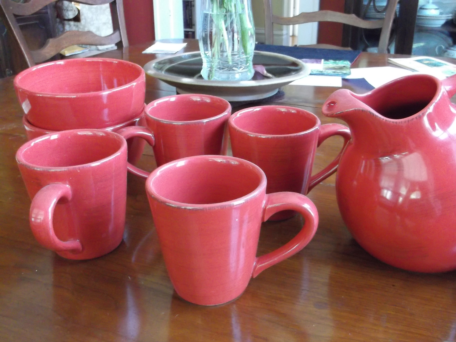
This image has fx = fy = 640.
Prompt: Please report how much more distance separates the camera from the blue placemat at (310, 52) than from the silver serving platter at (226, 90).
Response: 43.9 centimeters.

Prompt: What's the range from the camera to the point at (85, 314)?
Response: 79.7 centimeters.

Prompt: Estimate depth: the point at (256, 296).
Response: 81.7 centimeters.

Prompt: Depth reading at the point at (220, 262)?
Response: 77.5 centimeters.

